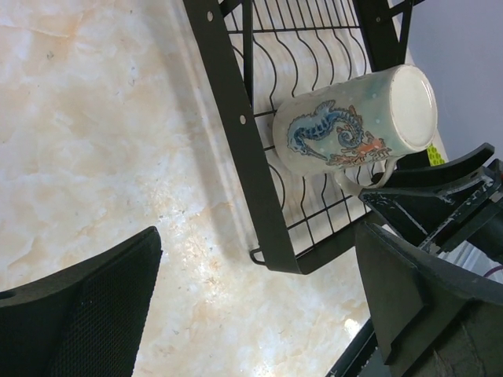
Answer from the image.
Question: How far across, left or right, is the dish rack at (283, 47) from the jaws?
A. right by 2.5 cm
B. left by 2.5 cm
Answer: A.

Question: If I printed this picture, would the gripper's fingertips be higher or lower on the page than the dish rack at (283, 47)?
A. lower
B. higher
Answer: A.

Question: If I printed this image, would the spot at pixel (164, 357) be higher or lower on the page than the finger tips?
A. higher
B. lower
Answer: B.

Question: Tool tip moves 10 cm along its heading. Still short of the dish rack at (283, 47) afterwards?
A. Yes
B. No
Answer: A.

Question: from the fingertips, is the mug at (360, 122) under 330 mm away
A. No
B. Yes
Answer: B.

